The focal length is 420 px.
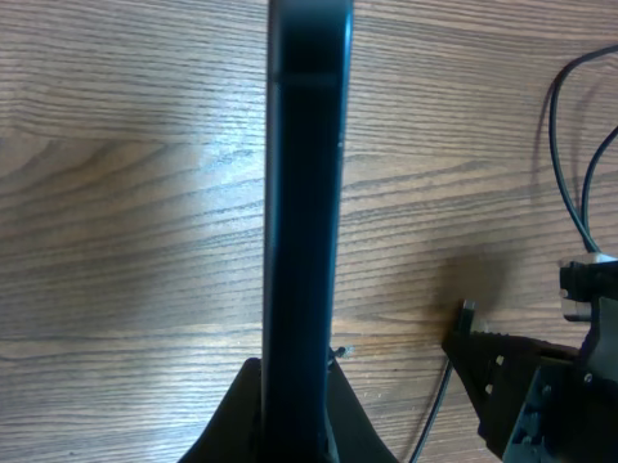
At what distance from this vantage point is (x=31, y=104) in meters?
0.226

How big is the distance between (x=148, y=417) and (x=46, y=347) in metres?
0.082

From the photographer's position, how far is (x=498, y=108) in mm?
333

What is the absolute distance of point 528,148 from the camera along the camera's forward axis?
34.8cm

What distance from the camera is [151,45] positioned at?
24.3cm

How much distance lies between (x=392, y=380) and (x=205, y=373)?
14.9 cm

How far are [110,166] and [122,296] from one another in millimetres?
82

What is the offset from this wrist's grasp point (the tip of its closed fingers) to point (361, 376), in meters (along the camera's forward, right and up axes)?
(0.233, 0.049, -0.078)

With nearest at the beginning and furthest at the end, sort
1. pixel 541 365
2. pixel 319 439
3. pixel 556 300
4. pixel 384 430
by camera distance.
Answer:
pixel 319 439
pixel 541 365
pixel 384 430
pixel 556 300

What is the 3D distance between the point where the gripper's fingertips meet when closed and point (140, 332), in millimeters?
202

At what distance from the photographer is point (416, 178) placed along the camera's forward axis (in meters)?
0.318

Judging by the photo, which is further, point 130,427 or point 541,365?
point 130,427

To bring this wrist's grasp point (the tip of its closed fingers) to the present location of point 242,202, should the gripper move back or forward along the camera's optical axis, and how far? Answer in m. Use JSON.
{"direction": "forward", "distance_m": 0.181}

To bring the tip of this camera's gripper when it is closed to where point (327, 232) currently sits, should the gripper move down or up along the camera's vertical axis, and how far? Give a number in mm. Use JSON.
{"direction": "up", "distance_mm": 34}

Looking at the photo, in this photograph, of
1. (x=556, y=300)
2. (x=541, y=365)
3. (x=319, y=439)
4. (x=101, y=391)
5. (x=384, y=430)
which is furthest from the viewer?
(x=556, y=300)

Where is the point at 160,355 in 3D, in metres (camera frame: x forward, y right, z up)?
(0.272, -0.100, -0.083)

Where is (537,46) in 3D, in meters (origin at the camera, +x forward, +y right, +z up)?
(0.336, 0.175, 0.143)

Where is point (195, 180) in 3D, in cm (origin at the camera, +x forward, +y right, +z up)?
(26.3, -7.3, 3.3)

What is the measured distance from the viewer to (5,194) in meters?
0.228

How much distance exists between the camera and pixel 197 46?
252 millimetres

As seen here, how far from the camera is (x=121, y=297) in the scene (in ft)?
0.848

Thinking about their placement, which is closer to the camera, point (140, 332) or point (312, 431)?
point (312, 431)

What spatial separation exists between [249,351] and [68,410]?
123mm

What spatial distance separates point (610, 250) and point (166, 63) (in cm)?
40.4

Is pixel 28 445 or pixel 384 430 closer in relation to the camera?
pixel 28 445

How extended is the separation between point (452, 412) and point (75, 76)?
0.379 meters

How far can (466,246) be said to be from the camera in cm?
34.2
